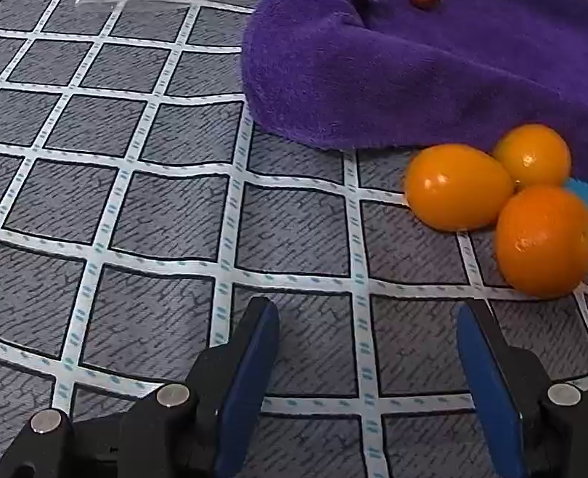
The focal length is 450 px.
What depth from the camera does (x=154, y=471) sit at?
0.062 metres

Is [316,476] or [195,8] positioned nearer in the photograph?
[316,476]

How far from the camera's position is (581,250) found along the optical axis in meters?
0.122

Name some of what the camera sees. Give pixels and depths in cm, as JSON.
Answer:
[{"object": "purple towel", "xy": [492, 70], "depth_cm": 15.6}]

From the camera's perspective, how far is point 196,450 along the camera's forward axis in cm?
7.0

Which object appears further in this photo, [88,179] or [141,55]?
[141,55]

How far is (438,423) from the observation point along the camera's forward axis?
0.113 m

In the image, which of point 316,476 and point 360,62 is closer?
point 316,476

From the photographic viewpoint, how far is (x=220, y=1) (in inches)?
8.67

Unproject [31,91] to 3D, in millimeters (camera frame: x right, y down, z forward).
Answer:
(-123, -62, 171)

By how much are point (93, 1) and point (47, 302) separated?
0.175m

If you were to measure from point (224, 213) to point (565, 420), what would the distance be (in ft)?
0.379

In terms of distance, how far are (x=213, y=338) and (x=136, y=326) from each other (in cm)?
2.3

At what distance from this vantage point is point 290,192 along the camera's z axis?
0.155 metres

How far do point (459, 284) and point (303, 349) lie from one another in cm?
5.8

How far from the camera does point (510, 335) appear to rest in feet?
0.427

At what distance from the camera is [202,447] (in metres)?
0.071

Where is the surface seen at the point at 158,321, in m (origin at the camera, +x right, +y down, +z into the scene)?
(-0.039, 0.024, 0.123)
